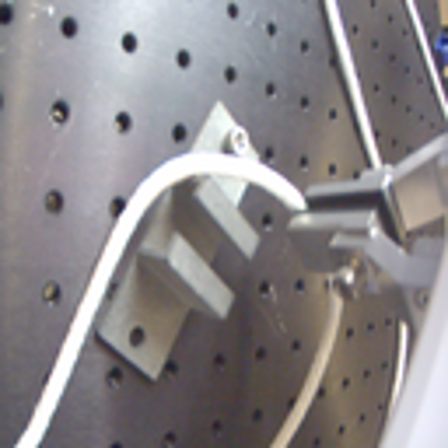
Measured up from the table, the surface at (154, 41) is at 0.0 inches.
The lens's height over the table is 5.2 inches.
